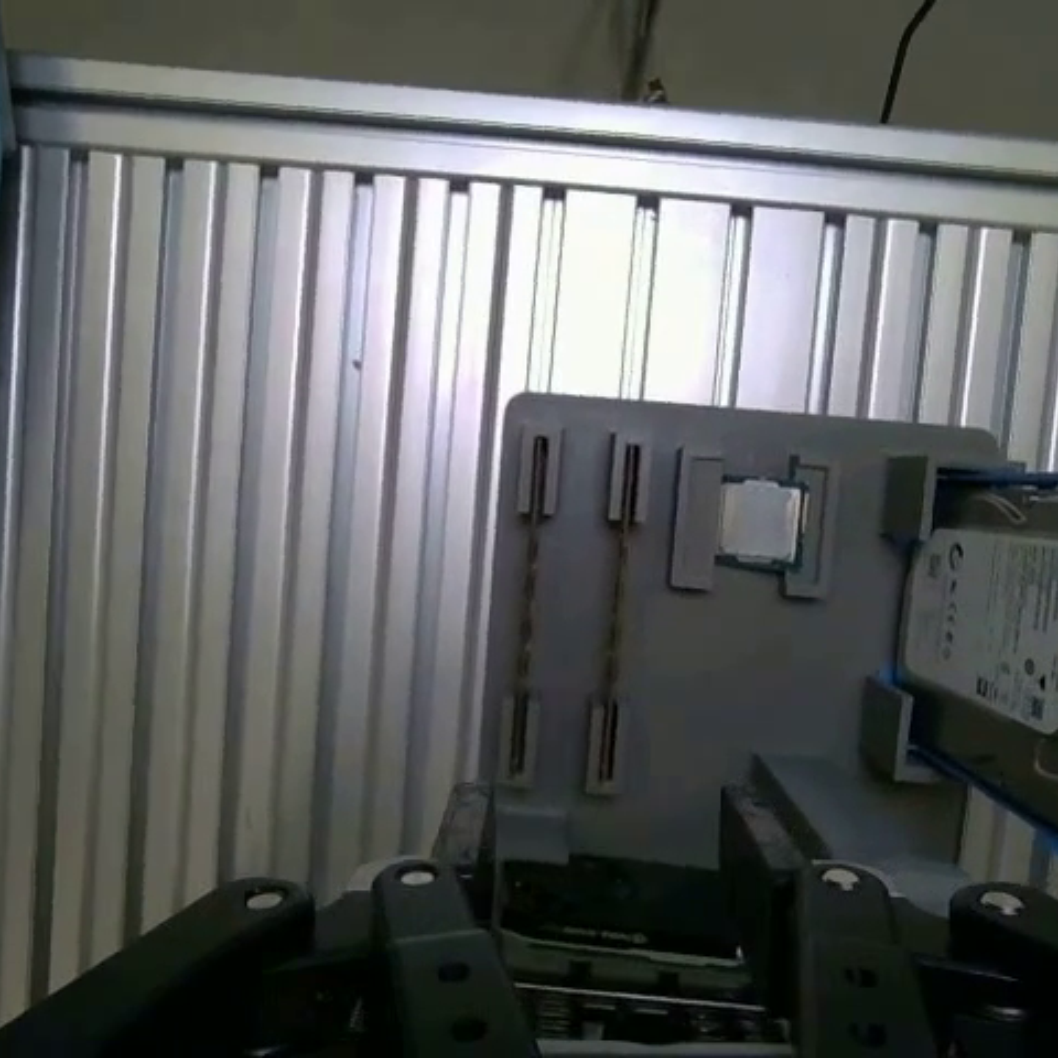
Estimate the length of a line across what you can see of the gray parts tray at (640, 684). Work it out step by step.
Physical span ≈ 17.0 cm
Edge pixels: (491, 625), (893, 651)
Span in pixels = √((893 − 491)² + (651 − 625)²) = 403 px
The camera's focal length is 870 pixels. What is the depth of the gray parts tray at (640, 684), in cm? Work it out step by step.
Depth = focal length × physical span ÷ span in pixels = 870 × 17.0 ÷ 403 = 36.7 cm
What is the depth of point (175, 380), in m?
0.362
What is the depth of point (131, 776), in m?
0.370
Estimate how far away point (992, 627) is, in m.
0.293
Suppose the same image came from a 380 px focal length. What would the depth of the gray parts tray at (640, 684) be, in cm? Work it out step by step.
Depth = focal length × physical span ÷ span in pixels = 380 × 17.0 ÷ 403 = 16.0 cm
